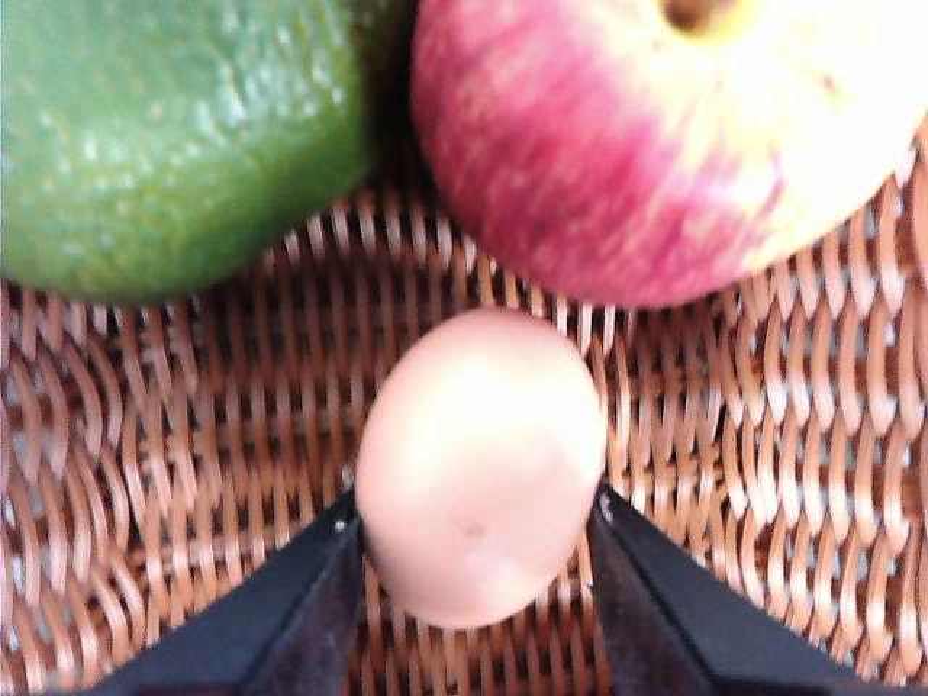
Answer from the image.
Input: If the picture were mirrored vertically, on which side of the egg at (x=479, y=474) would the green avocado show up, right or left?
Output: Left.
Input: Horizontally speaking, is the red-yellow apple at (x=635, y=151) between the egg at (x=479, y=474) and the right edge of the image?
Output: Yes.
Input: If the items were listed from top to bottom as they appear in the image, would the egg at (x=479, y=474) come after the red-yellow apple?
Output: Yes.
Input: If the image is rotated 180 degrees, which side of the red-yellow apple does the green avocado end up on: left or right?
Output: Right.
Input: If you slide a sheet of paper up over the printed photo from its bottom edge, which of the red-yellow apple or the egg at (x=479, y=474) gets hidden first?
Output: The egg.
